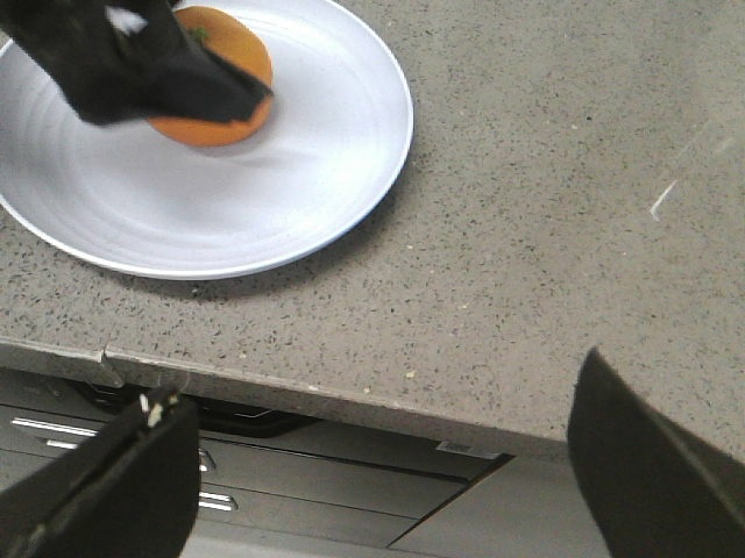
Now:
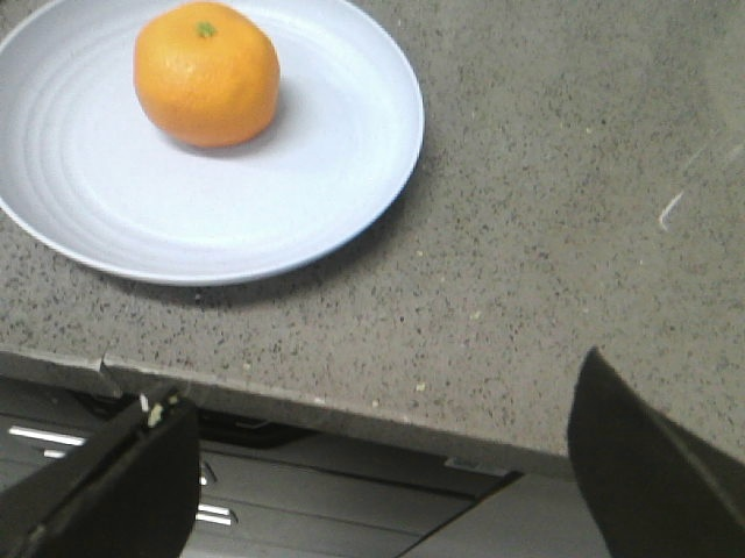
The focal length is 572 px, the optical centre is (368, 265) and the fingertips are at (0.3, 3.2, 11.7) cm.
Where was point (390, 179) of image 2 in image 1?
[381, 176]
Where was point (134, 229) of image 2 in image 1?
[133, 226]
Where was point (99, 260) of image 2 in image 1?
[99, 257]
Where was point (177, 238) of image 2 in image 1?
[174, 235]
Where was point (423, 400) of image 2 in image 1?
[412, 387]
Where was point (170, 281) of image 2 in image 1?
[168, 276]
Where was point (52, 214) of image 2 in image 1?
[53, 212]
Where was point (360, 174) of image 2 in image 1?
[351, 172]
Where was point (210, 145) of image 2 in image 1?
[205, 144]
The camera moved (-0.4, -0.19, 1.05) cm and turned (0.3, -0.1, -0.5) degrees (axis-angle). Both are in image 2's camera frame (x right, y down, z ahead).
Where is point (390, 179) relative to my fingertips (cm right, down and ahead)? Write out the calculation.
Match in image 1: (381, 176)
Lens distortion: small
Without the rotation = (381, 176) rotated by (-0.3, 0.1, 0.5) degrees = (383, 179)
Shift in x = 383 - 390 = -7 px, too small to triangulate
Depth: about 29.7 cm
Right of the camera = (x - centre x) * depth / focal length = (390 - 368) * 29.7 / 572 = 1.1 cm
Down from the camera = (y - centre y) * depth / focal length = (179 - 265) * 29.7 / 572 = -4.5 cm
Offset = (right, down, depth) - fingertips = (1.1, -4.5, 29.7) - (0.3, 3.2, 11.7) = (0.8, -7.7, 18.0) cm
Between the fingers? no
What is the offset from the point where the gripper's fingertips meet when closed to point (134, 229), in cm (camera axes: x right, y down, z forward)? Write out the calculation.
Match in image 1: (133, 226)
Lens distortion: small
Without the rotation = (133, 226) rotated by (-0.3, 0.1, 0.5) degrees = (135, 227)
Shift in y = 227 - 229 = -2 px, too small to triangulate
Depth: about 28.6 cm
Right of the camera = (x - centre x) * depth / focal length = (134 - 368) * 28.6 / 572 = -11.7 cm
Down from the camera = (y - centre y) * depth / focal length = (229 - 265) * 28.6 / 572 = -1.8 cm
Offset = (right, down, depth) - fingertips = (-11.7, -1.8, 28.6) - (0.3, 3.2, 11.7) = (-12.0, -5.0, 16.9) cm
Between the fingers? no
